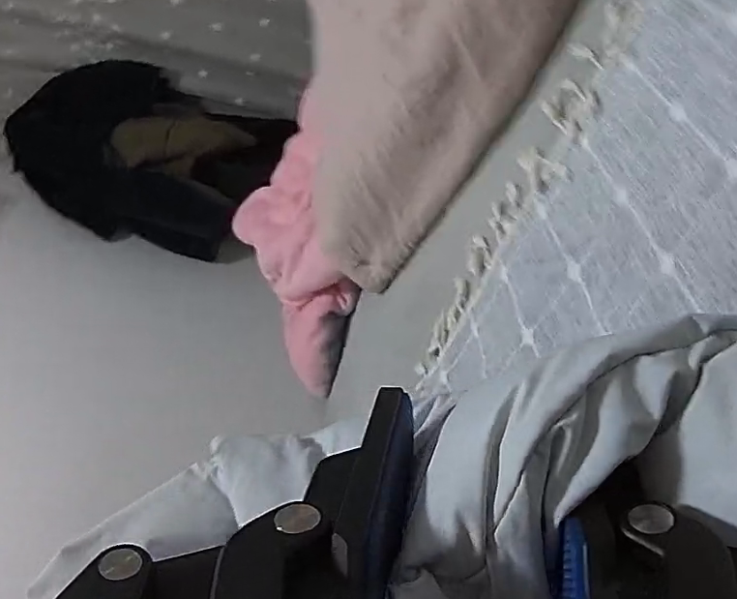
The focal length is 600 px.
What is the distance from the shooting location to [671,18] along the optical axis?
1.018 feet

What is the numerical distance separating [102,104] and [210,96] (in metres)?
0.436

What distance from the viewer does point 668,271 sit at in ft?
0.959

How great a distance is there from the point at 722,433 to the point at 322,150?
70.7 centimetres

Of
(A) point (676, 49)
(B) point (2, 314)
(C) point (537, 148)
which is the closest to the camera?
(A) point (676, 49)

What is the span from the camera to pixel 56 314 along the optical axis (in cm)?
183.2

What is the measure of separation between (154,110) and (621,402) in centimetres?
226.9

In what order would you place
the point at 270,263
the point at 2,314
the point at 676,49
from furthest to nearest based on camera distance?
the point at 2,314 → the point at 270,263 → the point at 676,49

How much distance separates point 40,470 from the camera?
1444 millimetres

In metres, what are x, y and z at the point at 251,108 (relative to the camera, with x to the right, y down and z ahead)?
(-0.472, -0.728, 2.222)

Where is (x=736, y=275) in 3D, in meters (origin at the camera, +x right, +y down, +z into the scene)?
(0.174, -0.009, 0.245)

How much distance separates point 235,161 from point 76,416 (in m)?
1.080

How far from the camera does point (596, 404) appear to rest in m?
0.088

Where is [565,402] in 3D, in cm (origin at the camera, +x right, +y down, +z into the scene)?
(3.0, 1.6, 8.8)

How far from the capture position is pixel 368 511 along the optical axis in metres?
0.084

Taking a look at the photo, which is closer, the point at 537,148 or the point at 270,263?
the point at 537,148

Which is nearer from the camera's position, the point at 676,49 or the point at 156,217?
the point at 676,49

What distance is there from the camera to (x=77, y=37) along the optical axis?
1.972m

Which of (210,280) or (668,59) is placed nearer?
(668,59)

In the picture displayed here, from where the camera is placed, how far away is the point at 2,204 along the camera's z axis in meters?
2.040

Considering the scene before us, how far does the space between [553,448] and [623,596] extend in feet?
0.089

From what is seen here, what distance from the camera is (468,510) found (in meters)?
0.087

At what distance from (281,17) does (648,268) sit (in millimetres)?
2010
